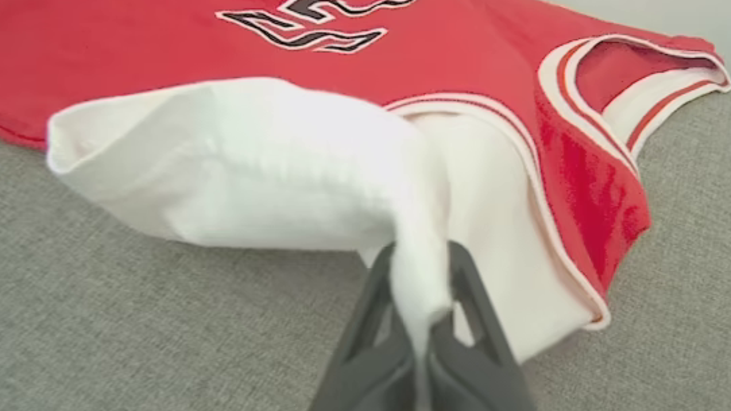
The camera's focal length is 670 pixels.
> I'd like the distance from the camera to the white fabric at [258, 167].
approximately 0.130 meters
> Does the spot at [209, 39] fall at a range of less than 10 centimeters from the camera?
nope
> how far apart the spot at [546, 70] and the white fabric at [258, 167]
approximately 0.160 meters
